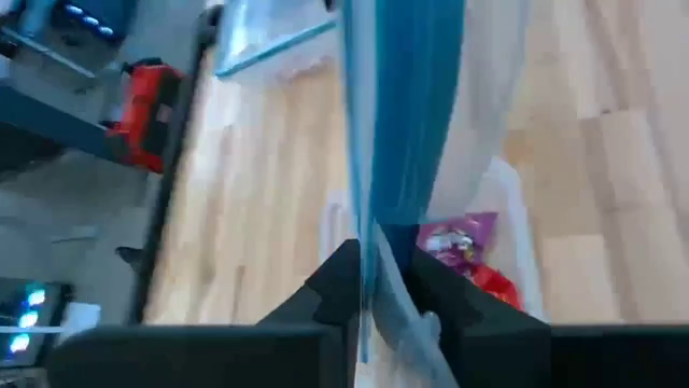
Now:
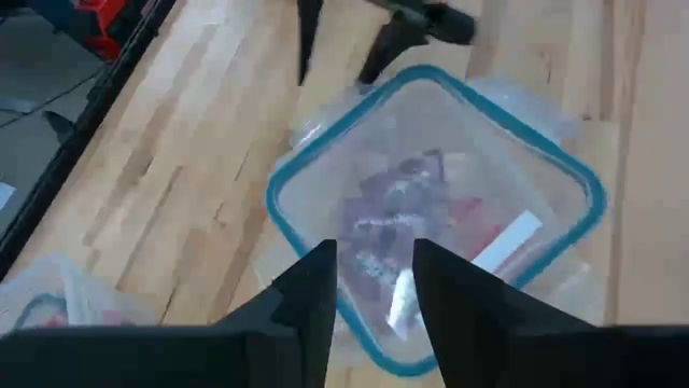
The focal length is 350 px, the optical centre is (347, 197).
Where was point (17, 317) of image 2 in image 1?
out of view
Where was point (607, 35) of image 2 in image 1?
[598, 20]
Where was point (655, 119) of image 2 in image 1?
[679, 90]
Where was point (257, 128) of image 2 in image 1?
[297, 209]
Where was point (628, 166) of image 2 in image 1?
[667, 148]
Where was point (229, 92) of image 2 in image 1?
[262, 181]
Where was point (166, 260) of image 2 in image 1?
hidden
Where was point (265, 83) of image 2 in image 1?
[291, 164]
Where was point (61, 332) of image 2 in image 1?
on the gripper
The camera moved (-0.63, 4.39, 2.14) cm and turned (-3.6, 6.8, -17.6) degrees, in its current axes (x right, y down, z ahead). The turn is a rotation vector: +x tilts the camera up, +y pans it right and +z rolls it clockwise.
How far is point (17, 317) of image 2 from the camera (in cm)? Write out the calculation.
Match in image 1: out of view, so can't triangulate
Estimated depth ≈ 39.5 cm
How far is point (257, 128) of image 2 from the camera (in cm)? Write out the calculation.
Match in image 1: (297, 209)
Lens distortion: small
With the camera's turn undone = (297, 209) rotated by (3.6, -6.8, 17.6) degrees = (256, 165)
Parallax in y = 165 − 128 = 37 px
Pixels from centre = 165 − 197 = -32 px
Depth = (focal length × move down − pixels from centre × move ahead) ÷ parallax = (350 × 4.39 − (-32) × 2.14) ÷ 37 = (1536.5 − (-68.48)) ÷ 37 = 1604.98 ÷ 37 = 43.4 cm
